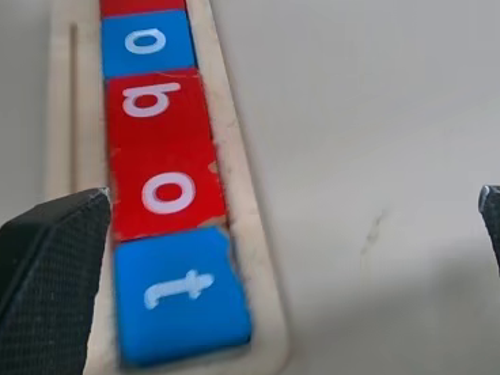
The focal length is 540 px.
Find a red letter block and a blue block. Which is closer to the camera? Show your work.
Red letter block: pixel (165, 184), depth ≈ 15.2 cm
Blue block: pixel (180, 298), depth ≈ 13.1 cm
Comparison: 13.1 < 15.2
Closer to the camera: blue block
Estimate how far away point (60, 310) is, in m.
0.076
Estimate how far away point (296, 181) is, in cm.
16.2
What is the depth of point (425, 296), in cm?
13.7
